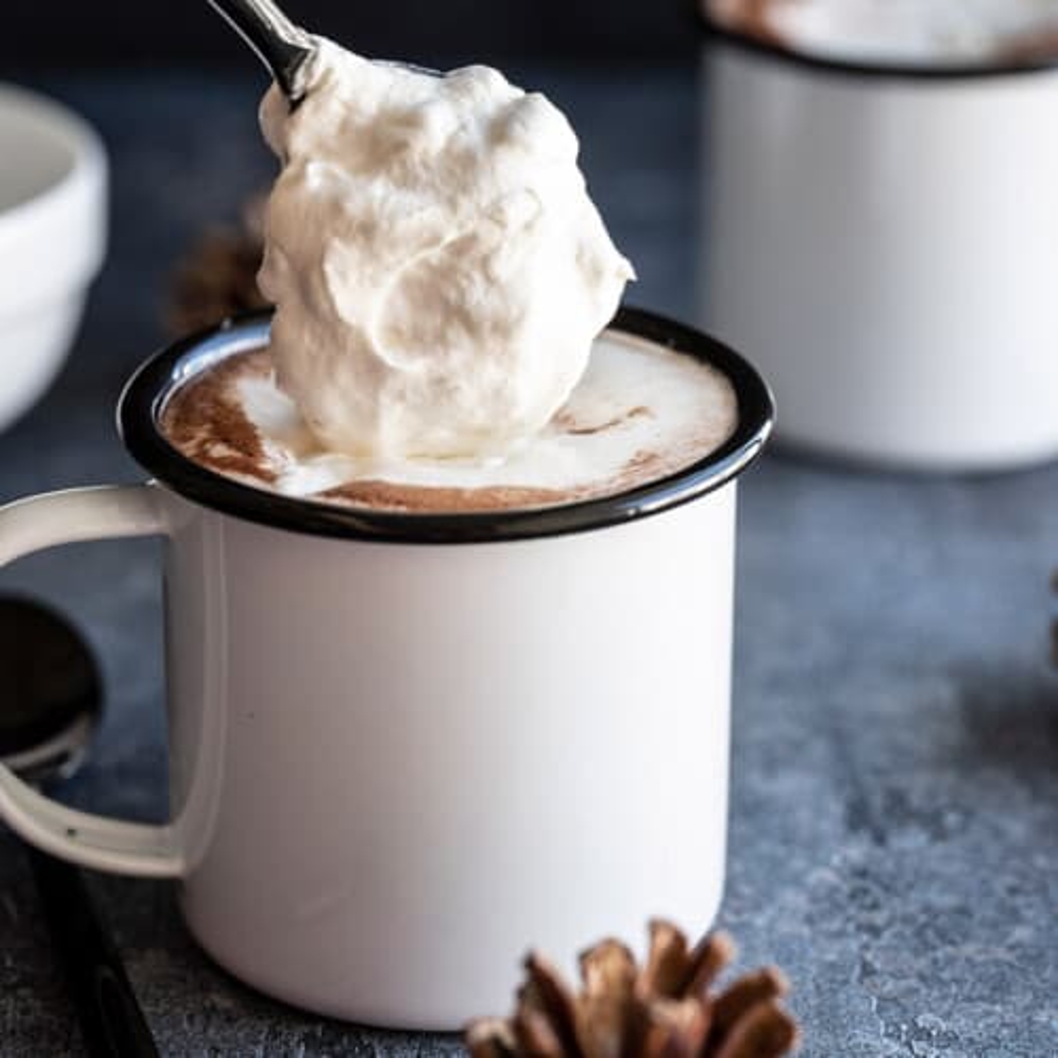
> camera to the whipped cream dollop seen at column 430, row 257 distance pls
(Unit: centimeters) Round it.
Roughly 43 centimeters
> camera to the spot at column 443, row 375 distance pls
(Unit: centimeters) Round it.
Roughly 43 centimeters
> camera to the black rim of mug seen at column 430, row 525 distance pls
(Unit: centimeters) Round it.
Roughly 41 centimeters
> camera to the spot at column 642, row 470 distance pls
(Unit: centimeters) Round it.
Roughly 43 centimeters
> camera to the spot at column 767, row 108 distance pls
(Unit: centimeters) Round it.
Roughly 61 centimeters
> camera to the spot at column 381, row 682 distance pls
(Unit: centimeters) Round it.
Roughly 42 centimeters
